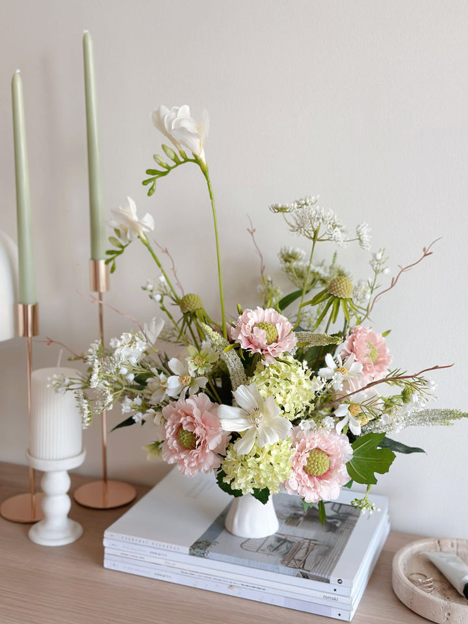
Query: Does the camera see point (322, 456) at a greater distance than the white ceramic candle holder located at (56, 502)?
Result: No.
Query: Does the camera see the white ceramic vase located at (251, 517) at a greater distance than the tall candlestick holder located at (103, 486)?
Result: No.
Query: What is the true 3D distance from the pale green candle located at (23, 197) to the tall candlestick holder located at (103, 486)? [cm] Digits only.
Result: 37.6
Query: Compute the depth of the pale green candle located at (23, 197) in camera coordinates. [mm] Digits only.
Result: 1210
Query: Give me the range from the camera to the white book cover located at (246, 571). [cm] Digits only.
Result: 106.8
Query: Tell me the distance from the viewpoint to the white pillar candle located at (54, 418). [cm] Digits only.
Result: 117.0
